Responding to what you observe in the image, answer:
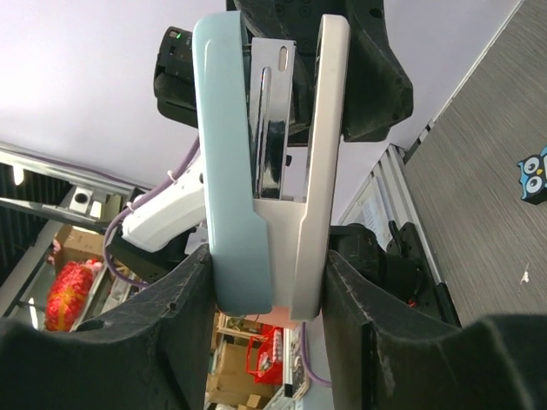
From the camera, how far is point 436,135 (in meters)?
0.61

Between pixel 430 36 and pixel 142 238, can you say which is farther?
pixel 430 36

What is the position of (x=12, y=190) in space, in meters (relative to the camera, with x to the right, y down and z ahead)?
(-2.012, -0.111, 2.898)

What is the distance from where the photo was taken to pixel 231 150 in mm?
120

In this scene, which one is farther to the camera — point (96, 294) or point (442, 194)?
point (96, 294)

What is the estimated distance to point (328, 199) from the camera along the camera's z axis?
0.12 meters

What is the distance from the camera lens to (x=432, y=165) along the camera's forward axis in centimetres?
59.4

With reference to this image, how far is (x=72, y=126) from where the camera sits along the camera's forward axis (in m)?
0.70

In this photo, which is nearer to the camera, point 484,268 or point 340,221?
point 484,268

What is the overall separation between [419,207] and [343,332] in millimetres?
542

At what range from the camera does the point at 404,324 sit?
70 mm

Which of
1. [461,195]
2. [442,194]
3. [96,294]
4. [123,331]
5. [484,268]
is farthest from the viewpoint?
[96,294]

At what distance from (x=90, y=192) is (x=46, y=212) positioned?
0.322 feet

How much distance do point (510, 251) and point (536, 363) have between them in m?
0.44

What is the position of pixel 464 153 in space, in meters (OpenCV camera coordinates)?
(0.269, -0.073, 0.523)

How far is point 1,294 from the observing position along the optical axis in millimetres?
3067

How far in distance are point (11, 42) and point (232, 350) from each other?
2.51 metres

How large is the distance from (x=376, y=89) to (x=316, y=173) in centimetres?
6.5

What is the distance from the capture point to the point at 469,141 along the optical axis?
1.714 feet

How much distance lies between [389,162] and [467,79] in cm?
20.4

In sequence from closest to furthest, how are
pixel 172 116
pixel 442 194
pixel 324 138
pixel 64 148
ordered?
pixel 324 138, pixel 172 116, pixel 442 194, pixel 64 148

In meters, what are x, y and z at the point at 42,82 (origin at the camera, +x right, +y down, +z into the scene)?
(-0.394, -0.208, 0.641)

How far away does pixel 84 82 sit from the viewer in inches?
25.12
